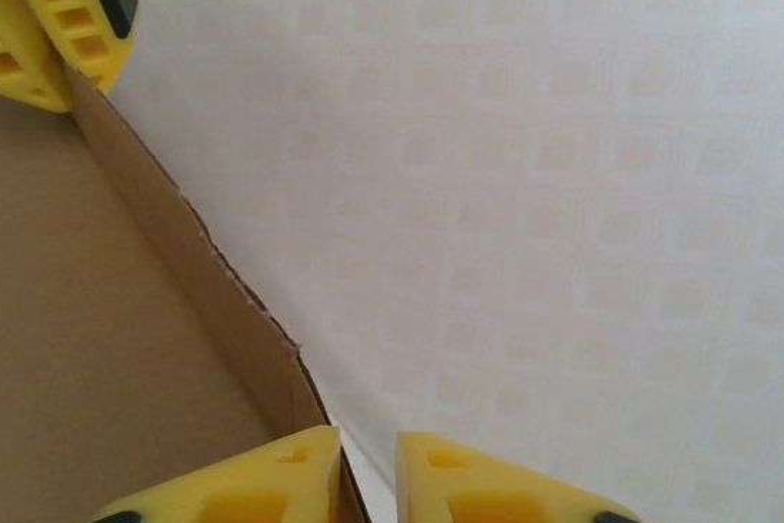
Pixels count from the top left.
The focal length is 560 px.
How far ahead along the tool axis is the cardboard near column 96, row 357 from the TCP?
A: 0.074 m B: 0.025 m C: 0.043 m D: 0.015 m
-> A: 0.074 m
Should the hand be moved left or right to match up with the cardboard near column 96, row 357?
A: left B: right
-> A: left
